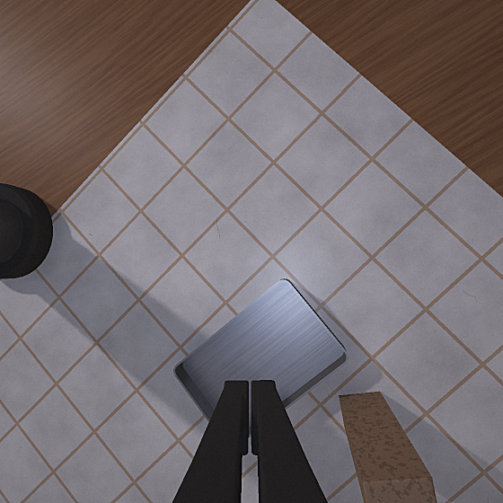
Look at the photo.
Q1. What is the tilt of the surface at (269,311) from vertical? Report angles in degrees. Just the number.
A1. 90

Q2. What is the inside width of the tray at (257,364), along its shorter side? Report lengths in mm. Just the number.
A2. 78

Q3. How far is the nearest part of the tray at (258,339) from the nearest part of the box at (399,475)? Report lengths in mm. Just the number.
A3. 22

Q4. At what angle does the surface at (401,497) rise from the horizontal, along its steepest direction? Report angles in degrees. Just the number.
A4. 0

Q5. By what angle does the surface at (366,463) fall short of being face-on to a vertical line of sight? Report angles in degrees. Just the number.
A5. 90

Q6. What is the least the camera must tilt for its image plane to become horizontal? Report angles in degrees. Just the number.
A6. 9

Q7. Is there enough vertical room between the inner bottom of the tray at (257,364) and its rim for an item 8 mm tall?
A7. Yes.

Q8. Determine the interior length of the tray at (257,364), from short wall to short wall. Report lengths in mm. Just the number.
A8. 120

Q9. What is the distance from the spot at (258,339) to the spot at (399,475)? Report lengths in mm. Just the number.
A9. 137

